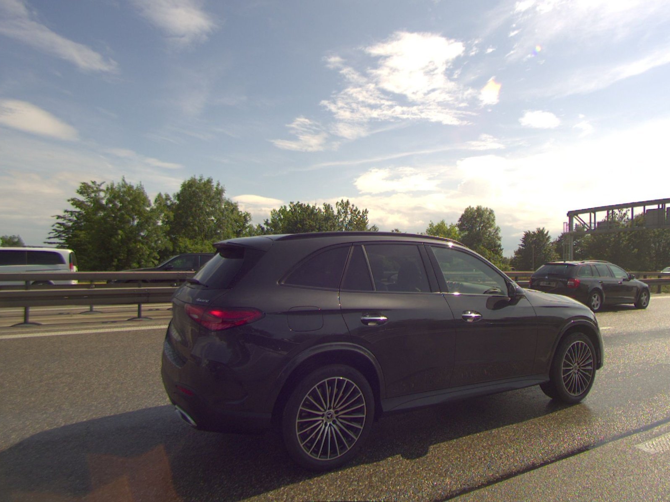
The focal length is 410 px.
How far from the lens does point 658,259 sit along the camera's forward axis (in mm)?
67131

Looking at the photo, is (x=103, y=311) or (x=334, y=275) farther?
(x=103, y=311)

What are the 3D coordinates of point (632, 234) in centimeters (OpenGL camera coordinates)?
(4694, 248, -6307)

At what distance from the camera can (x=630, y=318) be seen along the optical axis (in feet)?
32.1

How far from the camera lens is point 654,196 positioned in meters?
42.1

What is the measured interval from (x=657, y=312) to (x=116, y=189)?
109 ft

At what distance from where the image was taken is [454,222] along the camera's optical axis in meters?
52.5

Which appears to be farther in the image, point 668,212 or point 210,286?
point 668,212

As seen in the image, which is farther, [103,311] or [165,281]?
[103,311]

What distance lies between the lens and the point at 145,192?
3465cm

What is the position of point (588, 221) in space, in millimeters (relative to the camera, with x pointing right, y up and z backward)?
(30317, 3378, -48169)

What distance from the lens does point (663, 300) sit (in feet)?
46.3

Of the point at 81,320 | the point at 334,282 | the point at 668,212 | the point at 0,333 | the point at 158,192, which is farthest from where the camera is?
the point at 668,212

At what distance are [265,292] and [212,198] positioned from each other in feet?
128

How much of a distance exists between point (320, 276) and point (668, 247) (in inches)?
3323

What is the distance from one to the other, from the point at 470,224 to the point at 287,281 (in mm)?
50505

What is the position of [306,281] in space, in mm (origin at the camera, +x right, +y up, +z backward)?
(-236, -248, -3512)

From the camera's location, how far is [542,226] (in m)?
65.6

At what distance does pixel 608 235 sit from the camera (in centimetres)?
6059

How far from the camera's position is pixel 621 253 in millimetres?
61717

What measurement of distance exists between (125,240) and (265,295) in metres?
33.6

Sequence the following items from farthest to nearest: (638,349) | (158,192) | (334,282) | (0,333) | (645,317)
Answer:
(158,192) → (645,317) → (0,333) → (638,349) → (334,282)

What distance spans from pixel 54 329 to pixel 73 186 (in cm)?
3820
